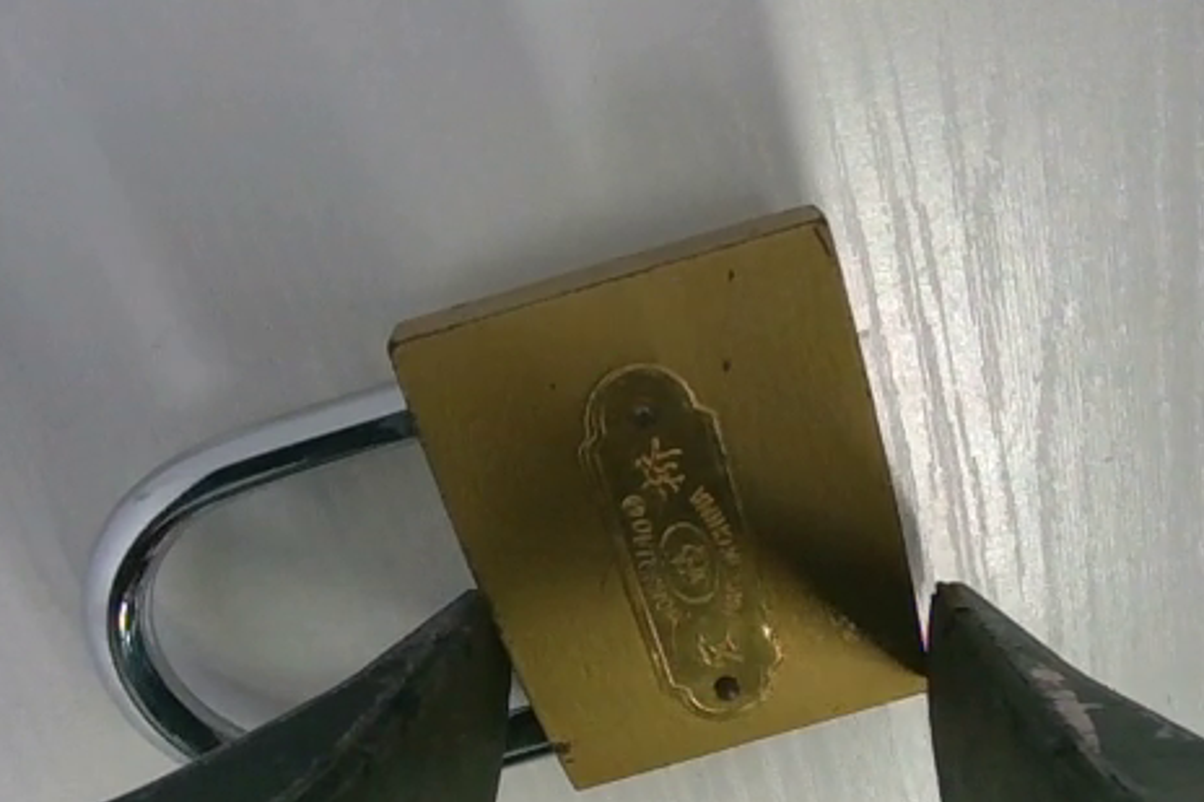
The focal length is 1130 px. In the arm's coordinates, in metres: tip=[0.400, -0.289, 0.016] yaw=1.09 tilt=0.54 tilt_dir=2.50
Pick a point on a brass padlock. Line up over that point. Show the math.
Brass padlock: pixel (639, 398)
Where the gripper would land: (714, 608)
Offset right in the picture ≈ -0.009 m
Offset up in the picture ≈ 0.034 m
Picture right, in the arm's axes = (cos(yaw), sin(yaw)) = (cos(1.09), sin(1.09)) = (0.462, 0.887)
Picture up, in the arm's axes = (-sin(yaw), cos(yaw)) = (-0.887, 0.462)
Move = offset right × picture right + offset up × picture up = -0.009 × (0.462, 0.887) + 0.034 × (-0.887, 0.462) = (-0.034, 0.008) m
Goal = tip + move = (0.400, -0.289) + (-0.034, 0.008) = (0.366, -0.281) m
Distance to move = √((-0.034)² + 0.008²) = 0.035 m
Already lined up (within 0.02 m)? 0.035 ≥ 0.02, so no
